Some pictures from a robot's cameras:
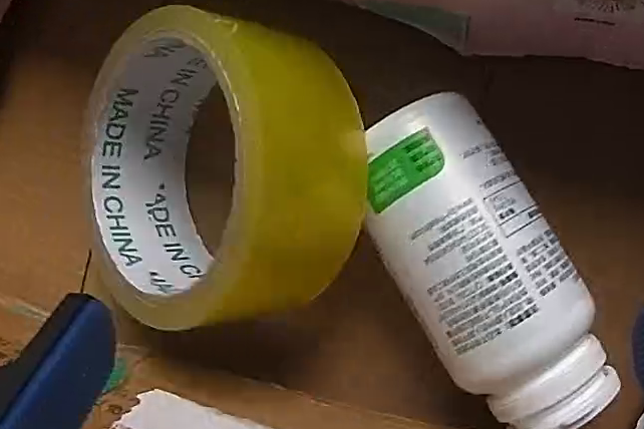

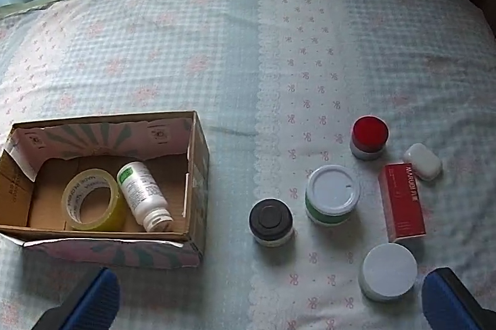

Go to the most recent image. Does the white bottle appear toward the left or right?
left
